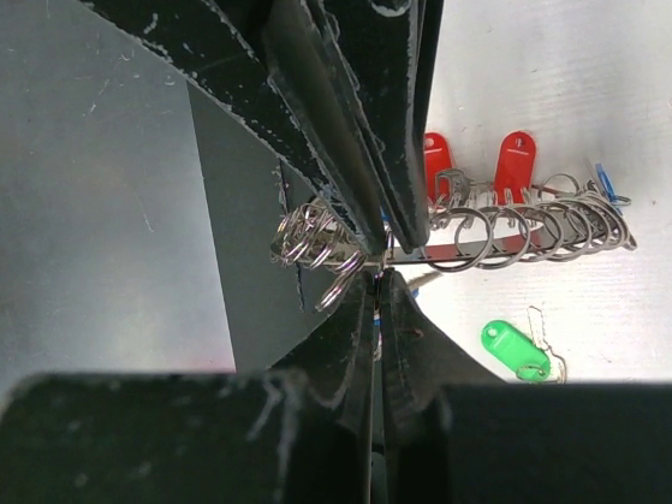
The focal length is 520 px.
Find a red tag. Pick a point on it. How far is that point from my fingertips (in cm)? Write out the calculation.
Where the fingertips would meet: pixel (378, 282), depth ~ 14.9 cm
Red tag: pixel (518, 149), depth ~ 31.2 cm
Forward = object depth - fingertip depth = 31.2 - 14.9 = 16.3 cm
Right of the fingertips ~ 8.3 cm
Down from the fingertips ~ -6.0 cm
Total distance = sqrt(forward**2 + right**2 + down**2) = sqrt(16.3**2 + 8.3**2 + (-6.0)**2) = 19.3 cm
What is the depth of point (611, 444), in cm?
3.1
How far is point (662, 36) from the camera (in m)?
0.282
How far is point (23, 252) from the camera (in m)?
0.462
